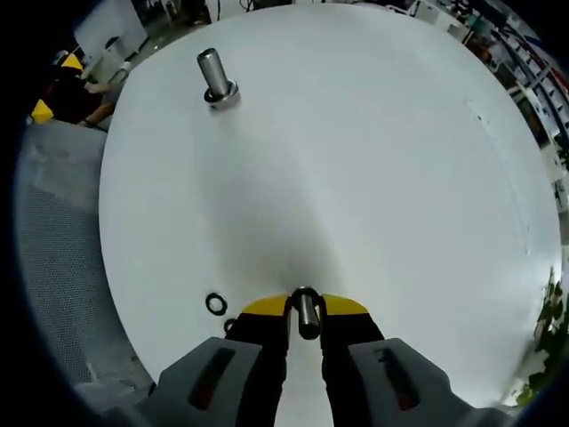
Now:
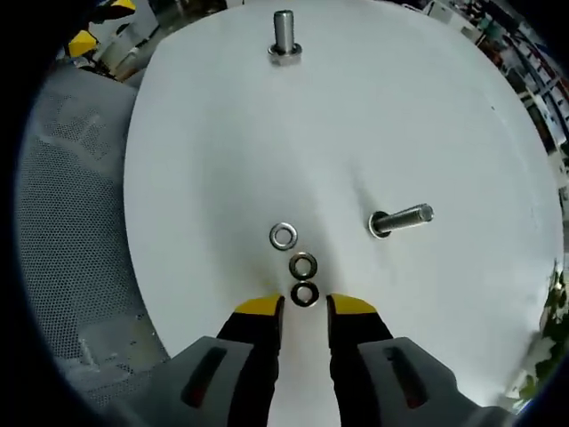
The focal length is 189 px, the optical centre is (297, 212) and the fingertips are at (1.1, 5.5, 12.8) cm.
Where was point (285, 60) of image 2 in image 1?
[222, 104]
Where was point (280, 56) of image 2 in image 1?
[216, 101]
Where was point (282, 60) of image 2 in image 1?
[219, 105]
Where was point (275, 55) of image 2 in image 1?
[211, 101]
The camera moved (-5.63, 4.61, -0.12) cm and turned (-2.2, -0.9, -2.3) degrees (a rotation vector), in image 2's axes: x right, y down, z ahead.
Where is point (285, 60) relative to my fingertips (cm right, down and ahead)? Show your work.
Same point in image 1: (222, 104)
Lens distortion: too large to triangulate
Estimated depth ≈ 15.4 cm
Right of the camera ≈ -1.2 cm
Down from the camera ≈ -16.4 cm
From the fingertips = (right, down, depth) − fingertips = (-1.2, -16.4, 15.4) − (1.1, 5.5, 12.8) = (-2.3, -21.9, 2.6) cm
If I closed now, would that point be between the fingertips? no
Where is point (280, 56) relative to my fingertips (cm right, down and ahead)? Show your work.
Same point in image 1: (216, 101)
Lens distortion: too large to triangulate
Estimated depth ≈ 14.6 cm
Right of the camera ≈ -1.7 cm
Down from the camera ≈ -16.4 cm
From the fingertips = (right, down, depth) − fingertips = (-1.7, -16.4, 14.6) − (1.1, 5.5, 12.8) = (-2.8, -21.9, 1.8) cm
If I closed now, would that point be between the fingertips? no
